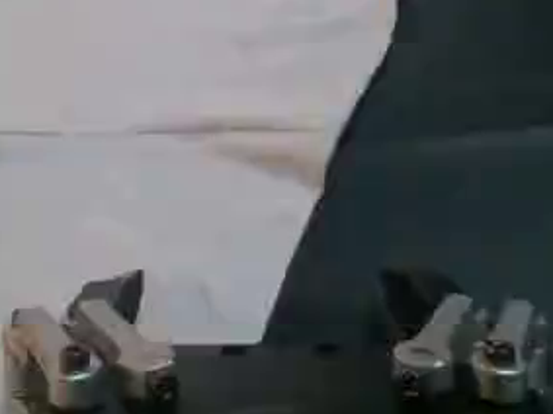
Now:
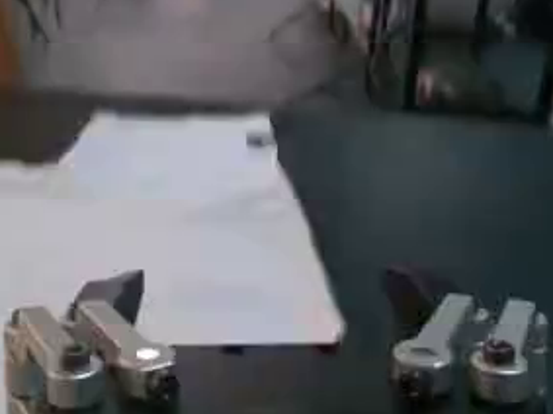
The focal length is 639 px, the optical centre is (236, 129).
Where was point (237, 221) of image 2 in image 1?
out of view
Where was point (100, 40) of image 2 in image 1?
out of view
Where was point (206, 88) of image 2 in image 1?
out of view
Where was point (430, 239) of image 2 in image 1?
out of view
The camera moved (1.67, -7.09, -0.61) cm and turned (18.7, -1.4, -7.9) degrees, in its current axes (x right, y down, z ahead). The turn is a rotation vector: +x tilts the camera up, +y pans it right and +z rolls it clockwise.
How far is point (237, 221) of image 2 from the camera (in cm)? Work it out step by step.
Same point in image 1: out of view, so can't triangulate
Depth: about 49.1 cm
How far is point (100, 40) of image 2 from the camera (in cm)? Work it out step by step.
Same point in image 1: out of view, so can't triangulate
Depth: about 363.8 cm
